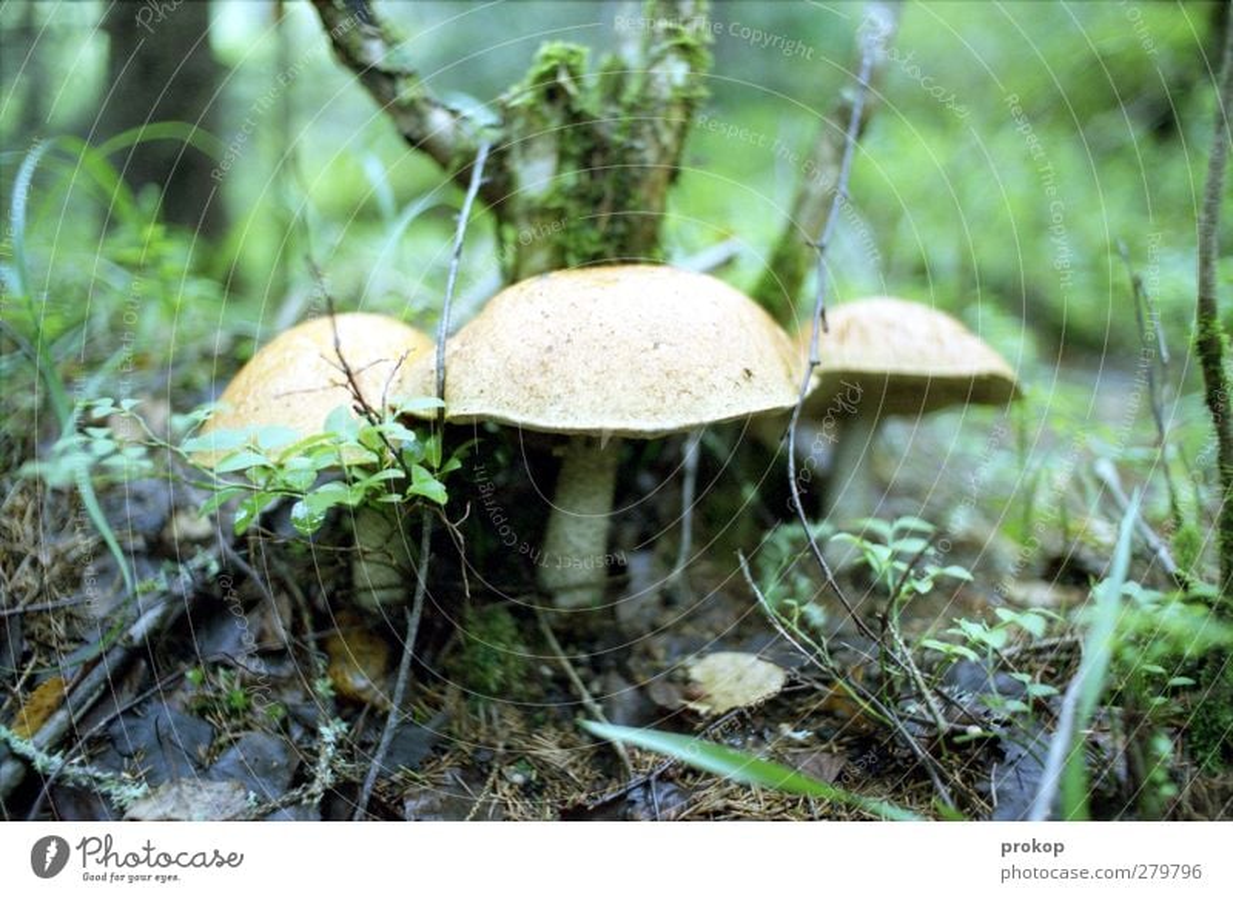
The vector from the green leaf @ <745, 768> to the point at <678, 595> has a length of 10.0 cm.
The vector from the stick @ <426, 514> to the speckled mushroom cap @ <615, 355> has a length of 7.7 cm.
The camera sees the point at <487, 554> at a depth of 33.9 cm.
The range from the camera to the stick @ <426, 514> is 28.4 cm.
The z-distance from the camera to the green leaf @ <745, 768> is 25.4 cm.
